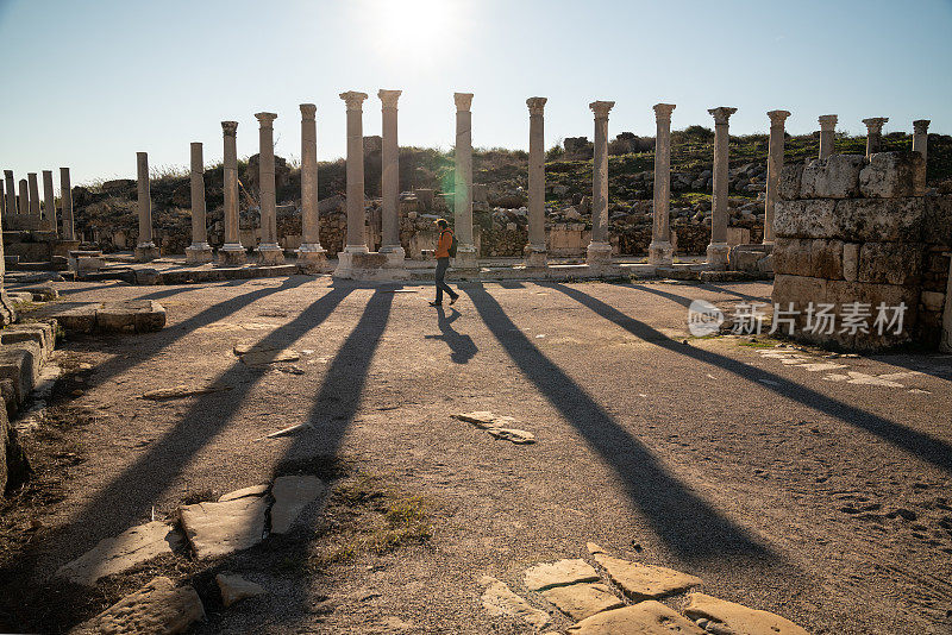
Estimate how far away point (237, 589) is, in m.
2.896
